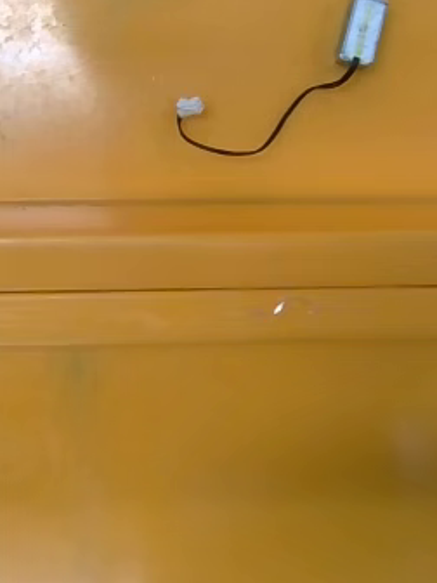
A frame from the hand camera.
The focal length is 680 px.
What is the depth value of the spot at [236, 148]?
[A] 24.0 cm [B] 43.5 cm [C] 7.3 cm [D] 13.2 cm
A
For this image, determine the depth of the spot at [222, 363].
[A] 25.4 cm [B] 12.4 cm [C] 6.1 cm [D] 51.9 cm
A
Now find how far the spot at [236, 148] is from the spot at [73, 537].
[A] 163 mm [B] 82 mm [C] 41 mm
A
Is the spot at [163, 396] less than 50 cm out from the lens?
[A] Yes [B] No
A
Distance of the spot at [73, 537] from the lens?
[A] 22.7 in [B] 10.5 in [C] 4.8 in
B
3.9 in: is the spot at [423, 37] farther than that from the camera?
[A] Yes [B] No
A
